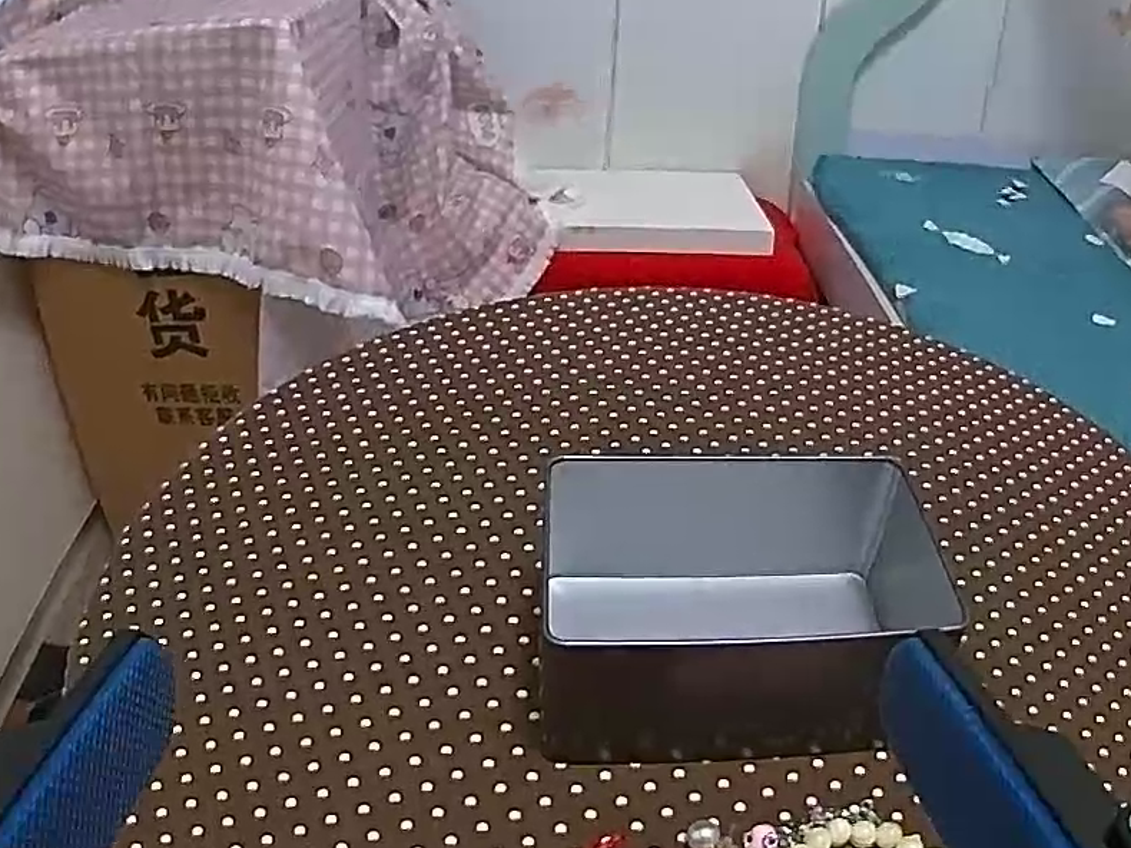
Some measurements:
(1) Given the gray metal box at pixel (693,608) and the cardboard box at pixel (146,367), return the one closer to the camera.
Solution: gray metal box
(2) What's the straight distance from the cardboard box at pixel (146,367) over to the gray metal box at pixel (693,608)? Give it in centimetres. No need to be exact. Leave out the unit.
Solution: 101
